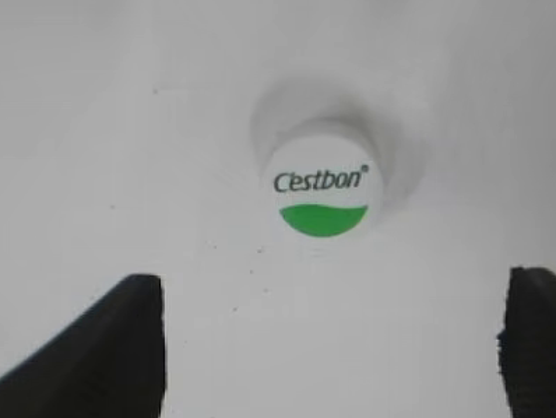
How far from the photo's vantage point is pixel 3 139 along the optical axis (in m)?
0.18

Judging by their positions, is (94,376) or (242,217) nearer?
(94,376)

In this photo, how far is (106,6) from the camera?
0.536 feet

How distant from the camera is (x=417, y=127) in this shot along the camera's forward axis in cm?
16.3

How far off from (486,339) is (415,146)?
0.06 metres

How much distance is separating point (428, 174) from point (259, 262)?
49 mm

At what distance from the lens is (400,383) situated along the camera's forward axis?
0.18 metres

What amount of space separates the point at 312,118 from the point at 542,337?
84mm

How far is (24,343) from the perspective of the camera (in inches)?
7.65

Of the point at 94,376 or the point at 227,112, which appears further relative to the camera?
the point at 227,112

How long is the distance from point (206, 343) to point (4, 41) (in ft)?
0.30

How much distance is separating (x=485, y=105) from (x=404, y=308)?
2.23 inches

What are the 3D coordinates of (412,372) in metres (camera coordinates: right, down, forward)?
(0.036, 0.044, 0.184)

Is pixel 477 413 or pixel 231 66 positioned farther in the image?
pixel 477 413

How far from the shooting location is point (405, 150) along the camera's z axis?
16.5 centimetres

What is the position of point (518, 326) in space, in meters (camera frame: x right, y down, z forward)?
(0.039, 0.019, 0.108)

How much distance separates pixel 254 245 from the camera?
0.584ft

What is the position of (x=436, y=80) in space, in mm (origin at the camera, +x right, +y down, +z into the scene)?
(38, -31, 159)

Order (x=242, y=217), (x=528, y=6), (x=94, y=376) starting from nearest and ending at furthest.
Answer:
(x=94, y=376) → (x=528, y=6) → (x=242, y=217)

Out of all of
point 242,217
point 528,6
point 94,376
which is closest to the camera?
point 94,376

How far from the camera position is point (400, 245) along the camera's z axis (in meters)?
0.17

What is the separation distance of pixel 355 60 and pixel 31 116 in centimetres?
8.0

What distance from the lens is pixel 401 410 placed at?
0.19 metres
